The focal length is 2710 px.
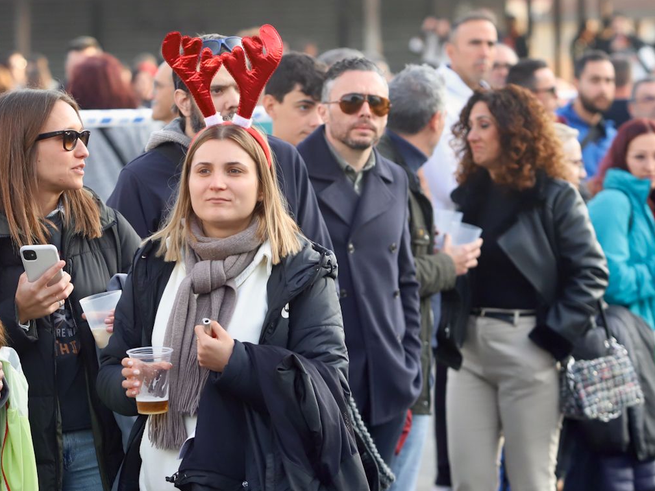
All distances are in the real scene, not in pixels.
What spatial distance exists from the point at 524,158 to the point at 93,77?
17.5ft

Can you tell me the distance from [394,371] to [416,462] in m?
1.32

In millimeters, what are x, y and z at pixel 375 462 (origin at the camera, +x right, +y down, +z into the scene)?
(145, 656, 8210)

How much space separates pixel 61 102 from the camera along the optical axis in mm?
9043

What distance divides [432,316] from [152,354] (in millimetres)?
4855

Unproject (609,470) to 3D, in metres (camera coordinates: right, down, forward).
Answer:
(1.37, 1.09, 13.21)

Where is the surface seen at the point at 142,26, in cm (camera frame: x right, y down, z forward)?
(-413, -490, 6063)

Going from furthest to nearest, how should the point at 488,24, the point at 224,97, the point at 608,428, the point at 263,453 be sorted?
the point at 488,24 > the point at 608,428 > the point at 224,97 > the point at 263,453

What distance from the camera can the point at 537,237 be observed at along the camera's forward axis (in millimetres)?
11881

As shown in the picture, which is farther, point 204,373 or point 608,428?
point 608,428

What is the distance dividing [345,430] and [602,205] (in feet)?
19.5

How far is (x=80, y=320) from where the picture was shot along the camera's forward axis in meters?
8.83

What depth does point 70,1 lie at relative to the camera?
6060cm

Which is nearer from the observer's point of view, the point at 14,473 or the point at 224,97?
the point at 14,473

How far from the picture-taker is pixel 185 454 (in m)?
7.50

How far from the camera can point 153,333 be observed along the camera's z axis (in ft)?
26.1

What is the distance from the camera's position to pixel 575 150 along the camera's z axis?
1352 centimetres

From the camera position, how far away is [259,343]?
7710mm

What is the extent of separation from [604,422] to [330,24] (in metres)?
48.0

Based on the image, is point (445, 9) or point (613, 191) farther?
point (445, 9)

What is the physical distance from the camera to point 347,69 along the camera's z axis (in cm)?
1117

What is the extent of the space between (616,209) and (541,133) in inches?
53.9

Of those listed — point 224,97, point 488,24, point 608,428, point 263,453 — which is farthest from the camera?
point 488,24
